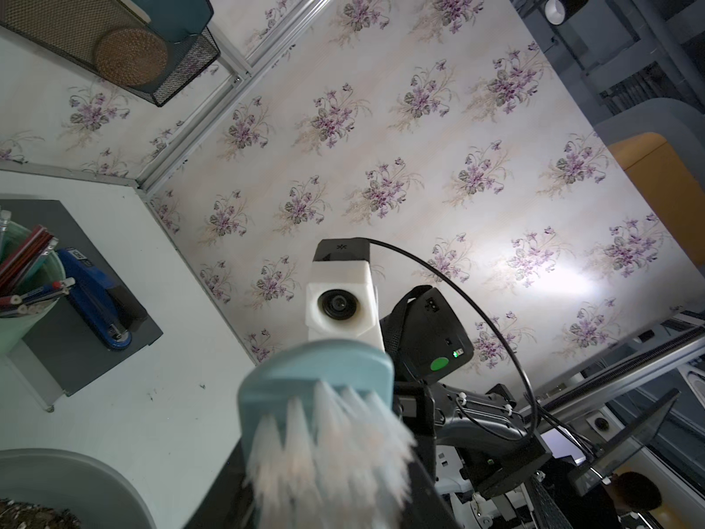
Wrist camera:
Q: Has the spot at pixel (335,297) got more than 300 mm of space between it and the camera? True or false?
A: false
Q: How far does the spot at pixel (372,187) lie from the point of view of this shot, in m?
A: approximately 0.750 m
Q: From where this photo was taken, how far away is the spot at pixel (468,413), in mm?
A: approximately 335 mm
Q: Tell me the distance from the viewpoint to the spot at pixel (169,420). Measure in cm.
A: approximately 44.8 cm
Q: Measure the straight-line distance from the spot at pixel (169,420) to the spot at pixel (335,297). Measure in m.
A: approximately 0.471 m
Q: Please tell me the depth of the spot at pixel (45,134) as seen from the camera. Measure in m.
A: approximately 0.482 m
